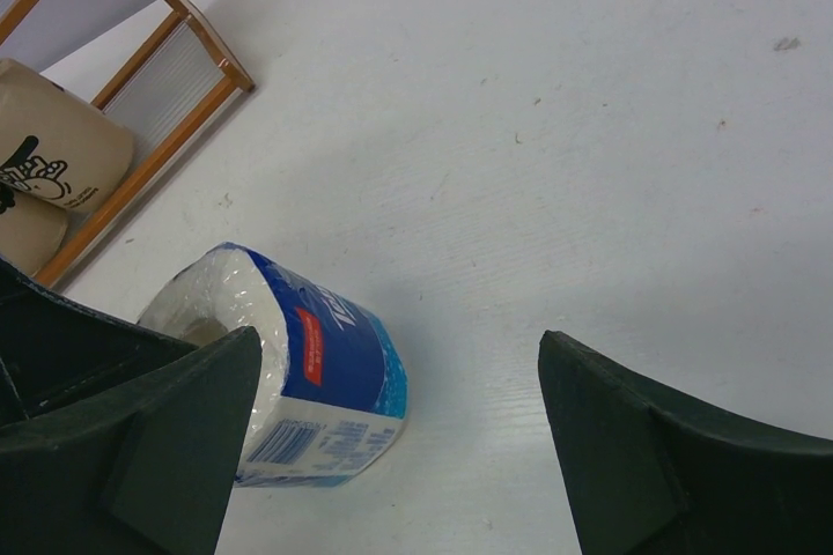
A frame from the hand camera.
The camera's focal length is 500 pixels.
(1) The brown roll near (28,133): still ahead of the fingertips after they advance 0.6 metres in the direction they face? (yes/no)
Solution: No.
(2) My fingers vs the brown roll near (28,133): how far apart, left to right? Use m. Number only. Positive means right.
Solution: -0.313
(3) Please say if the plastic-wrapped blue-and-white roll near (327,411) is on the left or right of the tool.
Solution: left
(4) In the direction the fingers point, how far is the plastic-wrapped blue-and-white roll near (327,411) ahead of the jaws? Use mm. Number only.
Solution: 15
